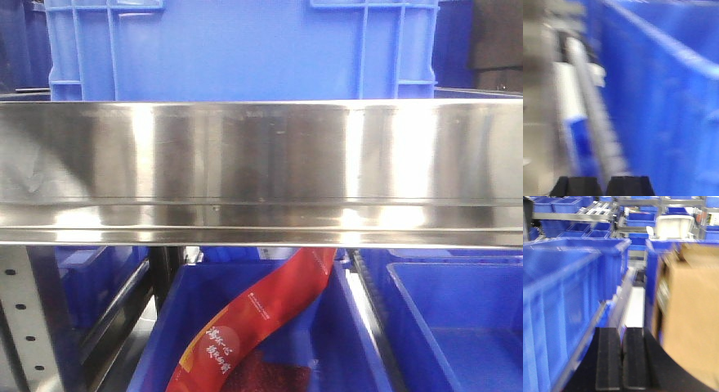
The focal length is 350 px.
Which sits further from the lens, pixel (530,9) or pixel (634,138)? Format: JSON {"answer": "pixel (634,138)"}
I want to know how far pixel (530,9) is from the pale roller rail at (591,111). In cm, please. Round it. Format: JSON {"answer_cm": 33}
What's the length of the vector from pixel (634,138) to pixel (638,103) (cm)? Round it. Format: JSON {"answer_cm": 5}
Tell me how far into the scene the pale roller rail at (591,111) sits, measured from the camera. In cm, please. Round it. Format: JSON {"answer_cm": 54}
